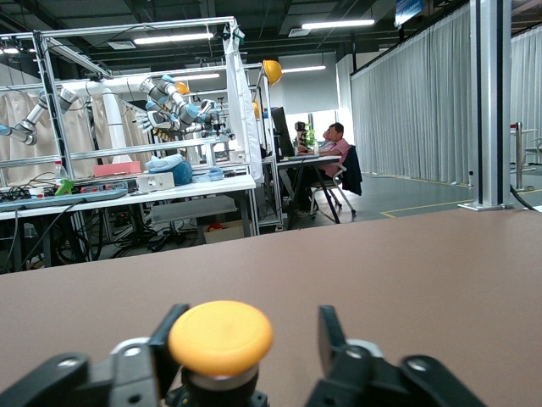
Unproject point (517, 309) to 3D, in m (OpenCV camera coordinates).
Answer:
(0.190, 0.080, 0.253)

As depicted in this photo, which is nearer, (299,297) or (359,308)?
(359,308)

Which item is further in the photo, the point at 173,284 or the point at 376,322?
the point at 173,284

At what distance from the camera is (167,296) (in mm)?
348

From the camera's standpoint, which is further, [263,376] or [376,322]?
[376,322]

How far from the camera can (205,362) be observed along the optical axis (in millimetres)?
108

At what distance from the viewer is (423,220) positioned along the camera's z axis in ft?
1.692

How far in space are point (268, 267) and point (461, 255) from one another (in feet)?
0.725

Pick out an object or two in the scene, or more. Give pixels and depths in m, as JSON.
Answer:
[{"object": "cap", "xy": [219, 336], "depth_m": 0.117}]

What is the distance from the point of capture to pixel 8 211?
4.967 ft

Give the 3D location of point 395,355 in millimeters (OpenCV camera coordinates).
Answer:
(81, 99, 218)

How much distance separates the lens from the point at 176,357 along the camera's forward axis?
11.3cm

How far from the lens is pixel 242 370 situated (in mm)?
113

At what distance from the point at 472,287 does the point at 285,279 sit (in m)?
0.178

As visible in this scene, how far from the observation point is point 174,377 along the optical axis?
4.77 inches

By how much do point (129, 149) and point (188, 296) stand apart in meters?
2.212

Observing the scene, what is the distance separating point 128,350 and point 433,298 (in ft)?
0.847

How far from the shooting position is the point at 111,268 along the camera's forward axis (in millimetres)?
458
